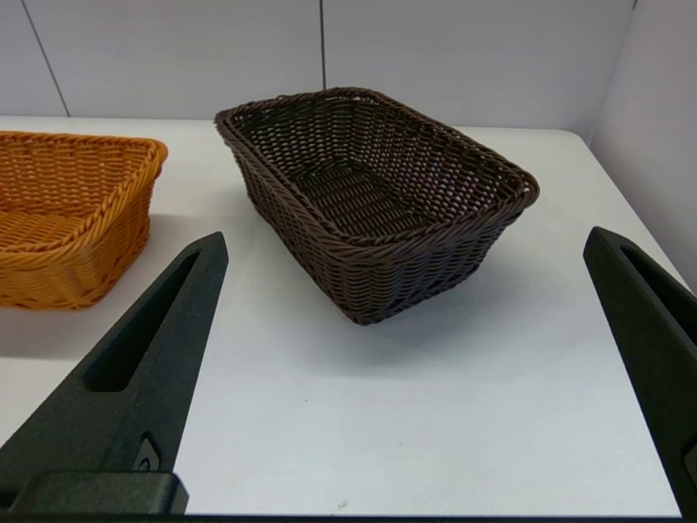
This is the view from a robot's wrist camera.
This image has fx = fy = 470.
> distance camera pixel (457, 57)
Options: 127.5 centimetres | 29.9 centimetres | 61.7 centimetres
61.7 centimetres
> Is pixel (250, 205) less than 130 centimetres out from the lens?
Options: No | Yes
Yes
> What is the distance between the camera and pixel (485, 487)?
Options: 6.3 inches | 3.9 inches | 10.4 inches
10.4 inches
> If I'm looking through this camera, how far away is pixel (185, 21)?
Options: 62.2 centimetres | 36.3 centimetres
62.2 centimetres
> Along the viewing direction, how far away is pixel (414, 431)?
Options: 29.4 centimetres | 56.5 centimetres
29.4 centimetres
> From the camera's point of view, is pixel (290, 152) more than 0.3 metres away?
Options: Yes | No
Yes
